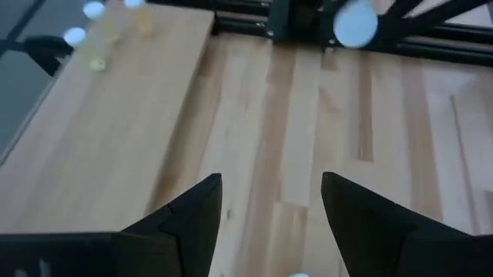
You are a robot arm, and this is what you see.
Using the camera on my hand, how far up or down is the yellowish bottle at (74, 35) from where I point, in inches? Up 2.9 inches
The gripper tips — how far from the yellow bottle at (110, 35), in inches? About 15.9 inches
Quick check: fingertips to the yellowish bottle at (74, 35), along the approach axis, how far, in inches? About 9.8 inches
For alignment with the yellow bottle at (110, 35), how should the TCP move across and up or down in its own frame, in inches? Left 9.0 inches, then up 3.1 inches
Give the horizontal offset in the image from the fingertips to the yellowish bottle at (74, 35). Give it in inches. Left 9.4 inches
